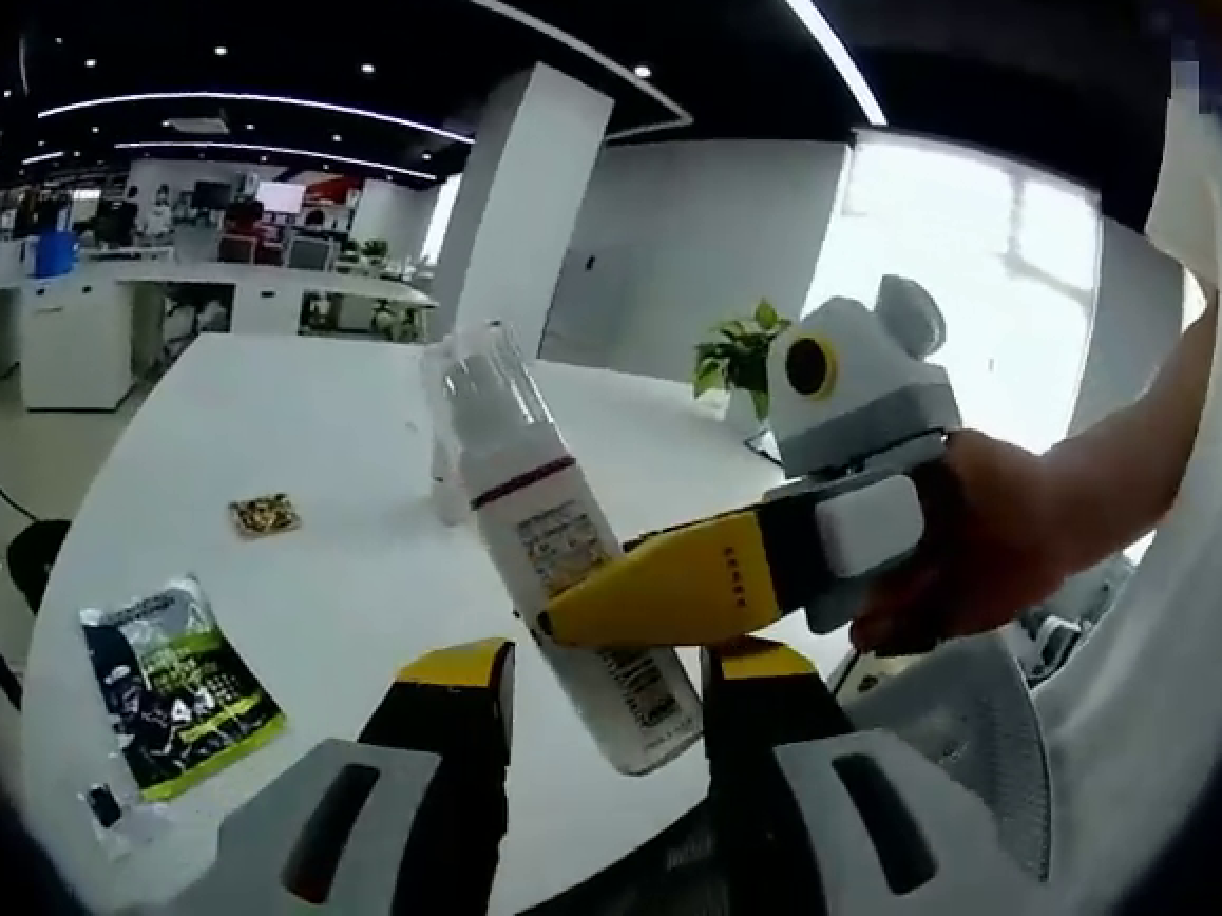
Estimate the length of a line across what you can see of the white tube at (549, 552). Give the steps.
Actual span: about 2.7 cm
Opposite edges: (503, 576), (609, 523)
Apparent span = sqrt((609 - 503)^2 + (576 - 523)^2) = 119 px
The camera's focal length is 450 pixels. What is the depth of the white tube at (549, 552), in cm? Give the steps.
Depth = focal length * actual span / apparent span = 450 * 2.7 / 119 = 10.2 cm
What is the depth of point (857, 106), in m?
1.891
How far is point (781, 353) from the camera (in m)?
0.173
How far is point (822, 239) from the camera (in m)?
2.291
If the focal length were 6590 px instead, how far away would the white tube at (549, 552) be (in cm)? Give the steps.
Depth = focal length * actual span / apparent span = 6590 * 2.7 / 119 = 149.5 cm
